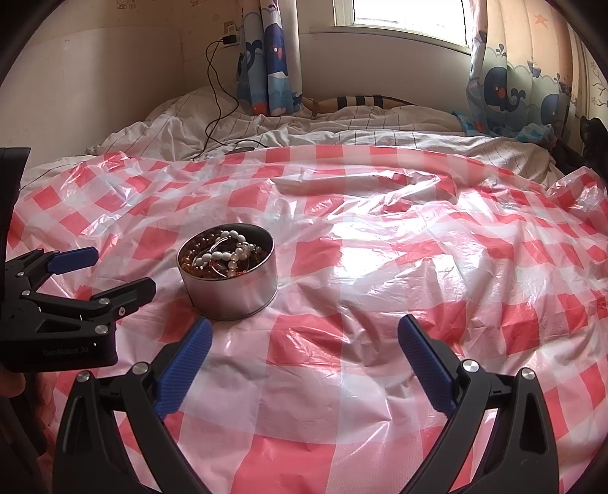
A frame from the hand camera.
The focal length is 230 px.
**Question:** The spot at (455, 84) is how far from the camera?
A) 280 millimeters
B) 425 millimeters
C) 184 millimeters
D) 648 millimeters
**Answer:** D

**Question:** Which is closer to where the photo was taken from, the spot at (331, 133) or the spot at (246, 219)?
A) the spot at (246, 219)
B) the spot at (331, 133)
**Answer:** A

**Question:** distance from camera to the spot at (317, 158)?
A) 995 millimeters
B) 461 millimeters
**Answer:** B

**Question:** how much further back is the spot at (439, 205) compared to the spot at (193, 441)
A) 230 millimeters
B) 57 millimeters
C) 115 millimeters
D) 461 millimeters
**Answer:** A

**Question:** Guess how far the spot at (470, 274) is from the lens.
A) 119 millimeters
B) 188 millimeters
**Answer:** B

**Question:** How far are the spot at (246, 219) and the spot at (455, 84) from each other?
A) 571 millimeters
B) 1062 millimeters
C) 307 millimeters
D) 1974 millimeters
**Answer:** B

